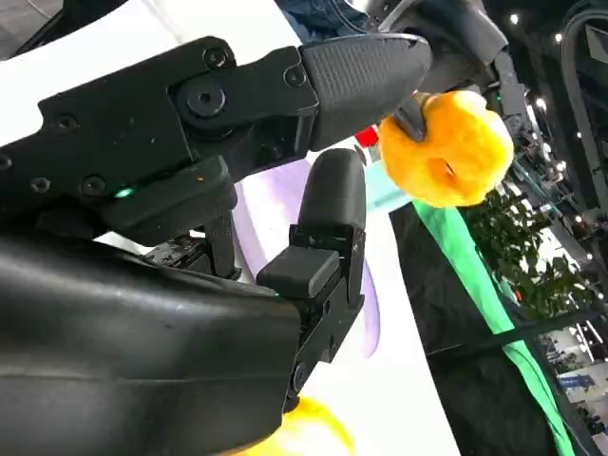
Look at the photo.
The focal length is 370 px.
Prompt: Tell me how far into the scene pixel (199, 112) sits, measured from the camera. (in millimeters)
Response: 69 millimeters

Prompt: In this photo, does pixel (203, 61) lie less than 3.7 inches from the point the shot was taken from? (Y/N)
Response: Y

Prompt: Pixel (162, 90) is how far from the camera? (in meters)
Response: 0.069 meters

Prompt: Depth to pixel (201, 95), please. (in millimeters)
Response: 71 millimeters

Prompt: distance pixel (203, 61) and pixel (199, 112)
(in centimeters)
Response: 1.2 centimeters

